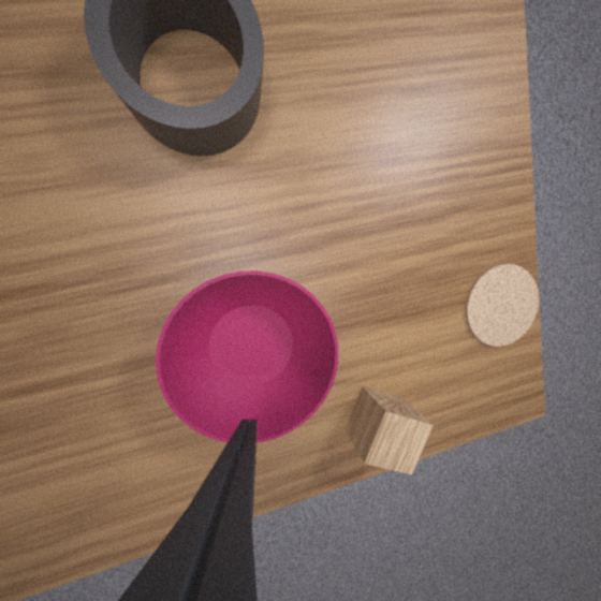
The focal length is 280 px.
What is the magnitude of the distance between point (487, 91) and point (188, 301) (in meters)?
0.326

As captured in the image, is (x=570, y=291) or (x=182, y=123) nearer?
(x=182, y=123)

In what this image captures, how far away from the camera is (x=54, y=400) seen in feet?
0.741

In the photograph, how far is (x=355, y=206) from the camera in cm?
25.0

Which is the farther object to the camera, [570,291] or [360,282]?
[570,291]

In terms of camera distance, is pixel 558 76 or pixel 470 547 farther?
pixel 470 547

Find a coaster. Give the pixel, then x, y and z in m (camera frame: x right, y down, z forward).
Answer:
(501, 305), at (0.210, 0.005, 0.289)

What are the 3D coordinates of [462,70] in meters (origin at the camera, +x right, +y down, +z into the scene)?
(0.146, -0.208, 0.251)

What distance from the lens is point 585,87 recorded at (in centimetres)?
110.2

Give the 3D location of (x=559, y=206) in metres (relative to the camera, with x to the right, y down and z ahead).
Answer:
(1.082, -0.392, 1.157)

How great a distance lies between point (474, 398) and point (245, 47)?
373mm

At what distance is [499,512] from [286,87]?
1.897 m

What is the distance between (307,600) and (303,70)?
5.813ft

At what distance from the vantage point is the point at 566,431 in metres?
1.343

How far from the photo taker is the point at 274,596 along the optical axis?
1161 millimetres

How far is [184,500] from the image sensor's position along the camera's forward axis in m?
0.258

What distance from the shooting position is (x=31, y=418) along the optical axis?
0.224 meters

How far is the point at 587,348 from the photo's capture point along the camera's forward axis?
1294 mm

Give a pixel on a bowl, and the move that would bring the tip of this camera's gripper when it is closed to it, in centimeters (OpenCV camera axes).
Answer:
(247,355), offset (-2.1, -1.5, 10.1)

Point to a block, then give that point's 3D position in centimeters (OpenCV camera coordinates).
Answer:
(387, 430), at (7.3, 10.9, 23.3)
